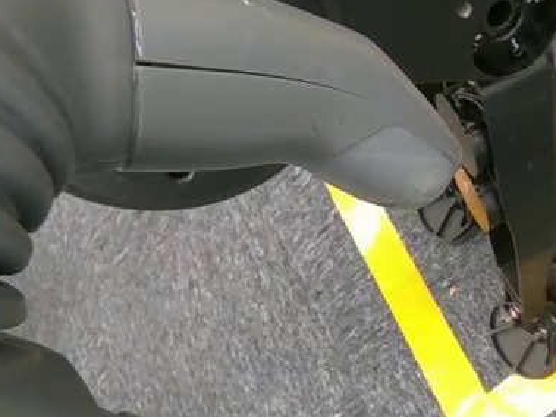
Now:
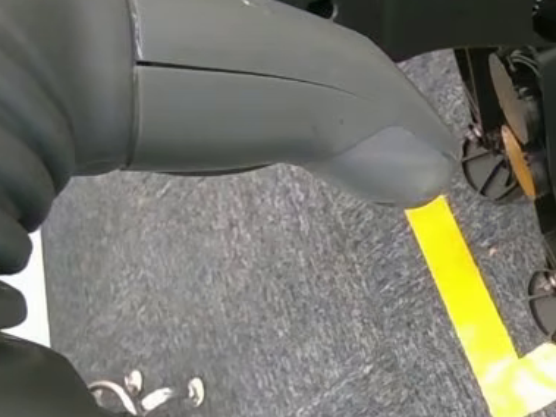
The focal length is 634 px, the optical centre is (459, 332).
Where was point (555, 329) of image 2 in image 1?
[519, 361]
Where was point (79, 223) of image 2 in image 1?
[34, 295]
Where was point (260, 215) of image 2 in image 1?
[220, 273]
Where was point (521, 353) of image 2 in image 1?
[488, 387]
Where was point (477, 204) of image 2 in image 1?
[435, 246]
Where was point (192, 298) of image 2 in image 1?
[154, 361]
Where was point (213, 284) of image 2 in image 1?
[175, 345]
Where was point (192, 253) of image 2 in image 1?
[153, 315]
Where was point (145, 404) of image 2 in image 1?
out of view
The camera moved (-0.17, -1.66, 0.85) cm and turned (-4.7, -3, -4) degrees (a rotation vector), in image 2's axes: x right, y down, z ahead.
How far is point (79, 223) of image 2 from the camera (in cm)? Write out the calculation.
In image 1: (34, 295)
Lens distortion: small
With the camera's turn undone = (34, 295) rotated by (4.7, 3, 4) degrees = (82, 217)
Shift in y = 217 - 223 = -6 px, too small to triangulate
Estimated depth ≈ 141.0 cm
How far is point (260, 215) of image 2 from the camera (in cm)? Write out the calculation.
In image 1: (220, 273)
Lens distortion: small
With the camera's turn undone = (220, 273) rotated by (4.7, 3, 4) degrees = (261, 206)
Shift in y = 206 - 215 = -9 px, too small to triangulate
Estimated depth ≈ 101.1 cm
